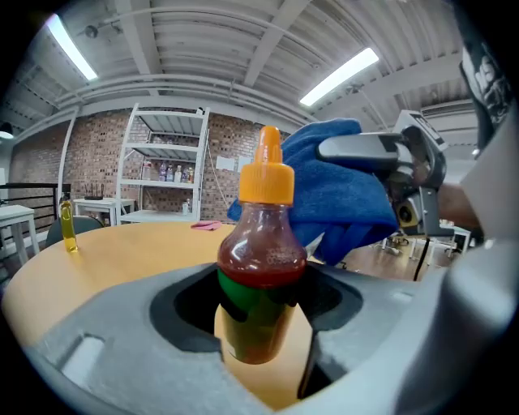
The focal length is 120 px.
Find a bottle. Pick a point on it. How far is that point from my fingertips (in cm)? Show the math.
Where the fingertips would meet: at (267, 260), depth ~ 11.0 cm
Bottle: at (262, 259), depth ~ 8.4 cm
Forward = object depth - fingertip depth = 8.4 - 11.0 = -2.6 cm
Right of the fingertips ~ -0.6 cm
Down from the fingertips ~ -1.3 cm
Straight-line distance = sqrt(forward**2 + right**2 + down**2) = sqrt((-2.6)**2 + (-0.6)**2 + (-1.3)**2) = 3.0 cm
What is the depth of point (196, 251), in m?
0.38
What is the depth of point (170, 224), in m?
0.62
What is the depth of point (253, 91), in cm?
149.2
